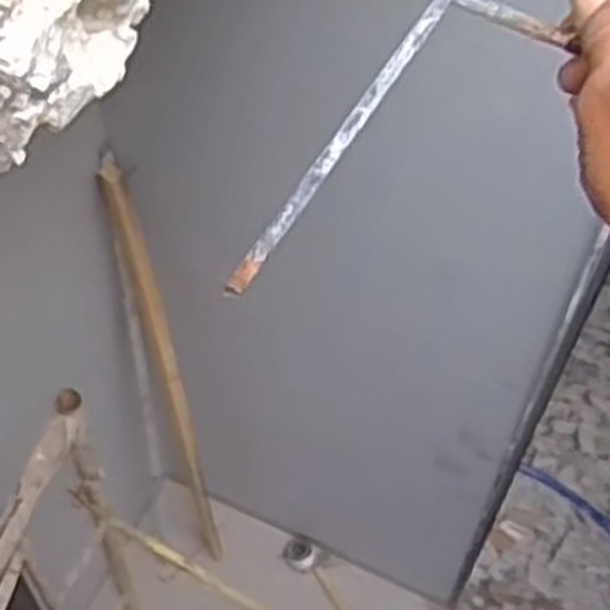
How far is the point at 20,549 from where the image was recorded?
4.666 ft

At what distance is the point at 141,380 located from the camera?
8.356 feet

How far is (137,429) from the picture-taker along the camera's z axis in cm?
267.7

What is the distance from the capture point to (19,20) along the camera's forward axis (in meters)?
0.33

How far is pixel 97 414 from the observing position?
106.18 inches

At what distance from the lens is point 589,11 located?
17.58 inches

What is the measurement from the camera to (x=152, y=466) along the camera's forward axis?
2.86 m

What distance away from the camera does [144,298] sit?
2367mm
